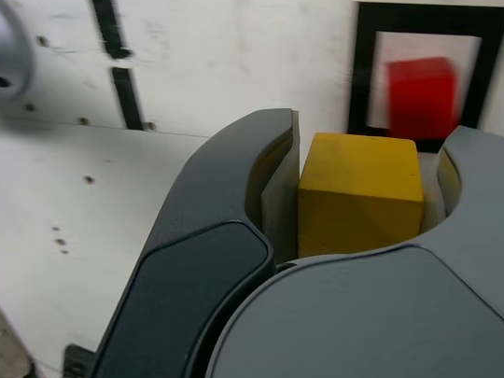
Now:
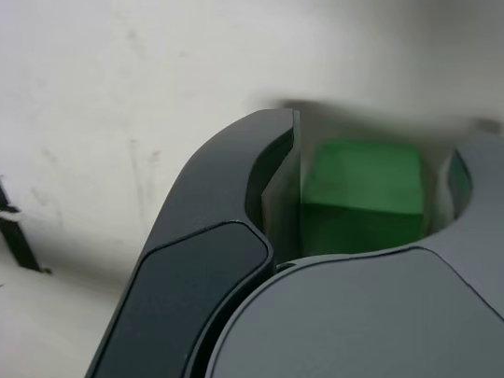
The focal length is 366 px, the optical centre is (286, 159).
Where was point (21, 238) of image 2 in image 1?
[129, 88]
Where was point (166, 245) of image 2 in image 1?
on the gripper
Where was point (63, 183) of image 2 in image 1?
[172, 6]
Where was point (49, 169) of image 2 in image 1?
out of view
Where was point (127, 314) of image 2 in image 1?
on the gripper
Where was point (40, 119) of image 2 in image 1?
out of view
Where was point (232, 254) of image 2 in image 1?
on the gripper
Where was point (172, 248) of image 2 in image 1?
on the gripper
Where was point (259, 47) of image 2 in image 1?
out of view
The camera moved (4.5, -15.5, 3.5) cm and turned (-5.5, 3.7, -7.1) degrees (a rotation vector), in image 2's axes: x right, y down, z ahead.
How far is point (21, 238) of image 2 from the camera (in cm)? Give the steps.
Same point in image 1: (129, 88)
Lens distortion: small
Corrected for the turn = (129, 88) rotated by (5.5, -3.7, 7.1) degrees = (108, 26)
Parallax in y = 26 - 238 = -212 px
Pixels from centre = 26 - 159 = -133 px
Depth = (focal length · move down - pixels from centre · move ahead) / parallax = (366 · (-15.5) - (-133) · 3.5) / (-212) = (-5673 - (-465.5)) / (-212) = -5207.5 / (-212) = 24.6 cm
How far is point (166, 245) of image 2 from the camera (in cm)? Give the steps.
Same point in image 1: it moves with the camera, so can't triangulate
Depth by eye ≈ 7.2 cm
